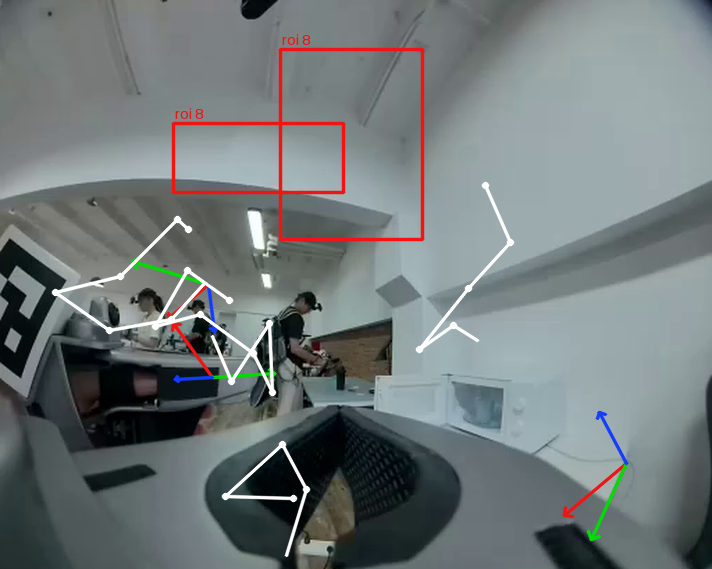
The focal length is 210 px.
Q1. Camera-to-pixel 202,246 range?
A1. Approx. 4.15 meters.

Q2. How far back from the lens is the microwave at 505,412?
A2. Approx. 0.58 meters.

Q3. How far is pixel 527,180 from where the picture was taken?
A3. Approx. 0.73 meters.

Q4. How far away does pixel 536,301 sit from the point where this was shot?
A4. Approx. 0.79 meters.

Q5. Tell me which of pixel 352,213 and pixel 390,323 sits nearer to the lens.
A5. Pixel 352,213.

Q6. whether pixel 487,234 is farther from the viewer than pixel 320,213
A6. No.

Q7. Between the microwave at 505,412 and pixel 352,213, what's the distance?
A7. Approx. 1.52 meters.

